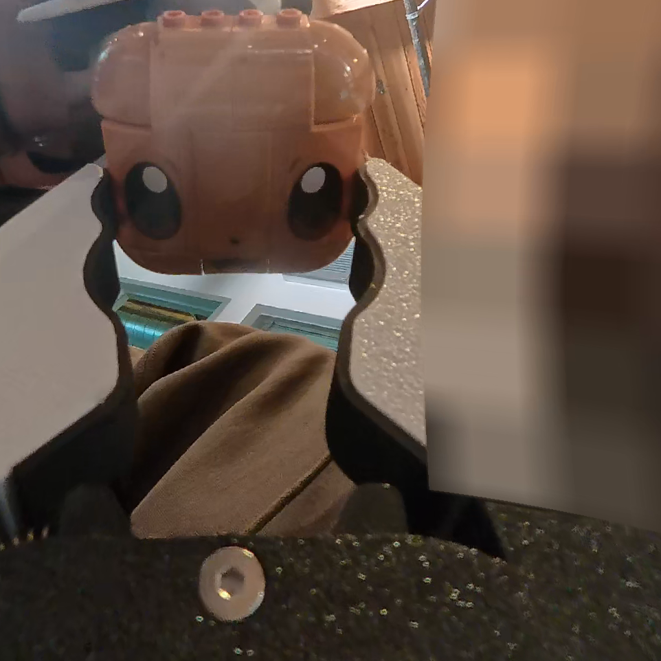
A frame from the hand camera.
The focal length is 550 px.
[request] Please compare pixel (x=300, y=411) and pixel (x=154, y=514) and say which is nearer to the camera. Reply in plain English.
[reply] Pixel (x=154, y=514).
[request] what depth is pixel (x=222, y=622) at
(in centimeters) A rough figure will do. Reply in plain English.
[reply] 5 cm.
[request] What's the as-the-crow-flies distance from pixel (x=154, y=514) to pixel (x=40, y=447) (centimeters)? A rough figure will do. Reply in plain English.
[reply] Looks like 24 cm.
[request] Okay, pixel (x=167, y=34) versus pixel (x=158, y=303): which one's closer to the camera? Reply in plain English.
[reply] The nearer one is pixel (x=167, y=34).
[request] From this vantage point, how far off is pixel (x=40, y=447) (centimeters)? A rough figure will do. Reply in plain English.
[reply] About 6 cm from the camera.
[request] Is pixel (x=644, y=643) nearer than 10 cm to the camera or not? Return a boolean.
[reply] true
